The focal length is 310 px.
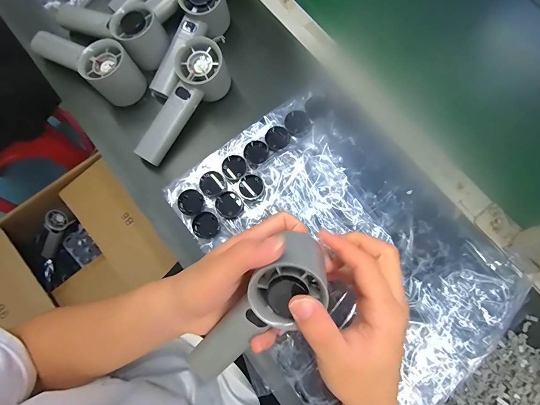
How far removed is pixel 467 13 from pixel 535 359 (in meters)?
0.782

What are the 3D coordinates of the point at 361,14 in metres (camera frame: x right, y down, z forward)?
(0.243, -0.503, 0.821)

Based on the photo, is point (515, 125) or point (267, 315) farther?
point (515, 125)

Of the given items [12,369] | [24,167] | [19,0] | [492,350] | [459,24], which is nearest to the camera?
[12,369]

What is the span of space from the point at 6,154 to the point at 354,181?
848mm

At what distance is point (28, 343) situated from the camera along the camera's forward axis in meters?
0.299

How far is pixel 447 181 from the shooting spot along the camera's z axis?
1.278ft

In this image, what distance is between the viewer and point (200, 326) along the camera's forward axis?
26.8 cm

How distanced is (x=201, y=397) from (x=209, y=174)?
0.933 ft

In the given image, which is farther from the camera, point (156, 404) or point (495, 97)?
point (495, 97)

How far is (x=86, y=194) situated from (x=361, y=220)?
770 mm

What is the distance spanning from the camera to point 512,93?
768 millimetres

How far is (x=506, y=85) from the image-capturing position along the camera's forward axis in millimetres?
773

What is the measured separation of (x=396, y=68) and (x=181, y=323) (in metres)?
0.916

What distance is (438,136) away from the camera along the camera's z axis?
0.900m

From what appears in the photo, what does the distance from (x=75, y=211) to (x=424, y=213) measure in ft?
2.792

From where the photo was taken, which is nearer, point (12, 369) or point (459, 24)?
point (12, 369)

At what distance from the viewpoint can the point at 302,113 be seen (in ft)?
1.234

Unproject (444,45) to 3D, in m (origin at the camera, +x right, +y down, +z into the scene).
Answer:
(0.464, -0.417, 0.816)

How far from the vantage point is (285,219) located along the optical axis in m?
0.280

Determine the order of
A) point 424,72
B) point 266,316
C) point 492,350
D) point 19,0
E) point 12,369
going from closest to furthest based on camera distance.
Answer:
point 266,316, point 12,369, point 492,350, point 19,0, point 424,72

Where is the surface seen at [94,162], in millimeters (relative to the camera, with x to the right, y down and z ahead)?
(-471, -109, 826)

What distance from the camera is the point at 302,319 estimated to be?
20.3 centimetres
